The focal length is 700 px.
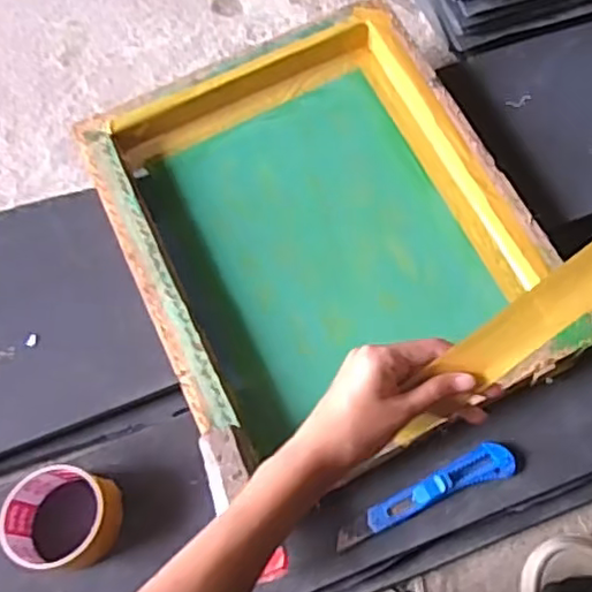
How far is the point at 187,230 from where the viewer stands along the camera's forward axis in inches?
29.02

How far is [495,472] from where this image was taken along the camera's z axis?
594mm

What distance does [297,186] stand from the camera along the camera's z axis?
2.415ft

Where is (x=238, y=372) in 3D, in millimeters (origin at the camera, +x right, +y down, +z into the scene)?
(-46, 71, 669)

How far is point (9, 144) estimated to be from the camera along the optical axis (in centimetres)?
93.9

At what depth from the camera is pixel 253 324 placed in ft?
2.27

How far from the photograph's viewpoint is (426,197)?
0.71 metres

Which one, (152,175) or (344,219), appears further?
(152,175)

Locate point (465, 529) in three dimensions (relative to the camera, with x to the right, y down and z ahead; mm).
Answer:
(154, 209, 606)

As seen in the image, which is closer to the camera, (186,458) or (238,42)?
(186,458)

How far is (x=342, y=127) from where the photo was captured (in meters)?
0.76

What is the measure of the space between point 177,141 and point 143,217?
0.385 feet

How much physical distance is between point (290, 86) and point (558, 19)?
1.023ft

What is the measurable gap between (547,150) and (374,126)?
7.36 inches

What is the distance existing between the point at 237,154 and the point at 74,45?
1.179ft

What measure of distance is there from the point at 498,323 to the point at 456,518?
258 millimetres

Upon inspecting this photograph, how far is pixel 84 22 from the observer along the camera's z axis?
3.311 ft

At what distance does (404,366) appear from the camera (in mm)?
428

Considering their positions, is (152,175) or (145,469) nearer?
(145,469)

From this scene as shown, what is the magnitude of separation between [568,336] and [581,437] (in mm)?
92

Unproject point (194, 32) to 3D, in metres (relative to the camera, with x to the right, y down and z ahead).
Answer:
(-0.122, -0.343, 0.969)

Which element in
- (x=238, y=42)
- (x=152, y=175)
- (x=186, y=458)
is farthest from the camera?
(x=238, y=42)

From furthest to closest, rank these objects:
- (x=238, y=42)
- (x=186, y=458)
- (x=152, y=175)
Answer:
(x=238, y=42)
(x=152, y=175)
(x=186, y=458)
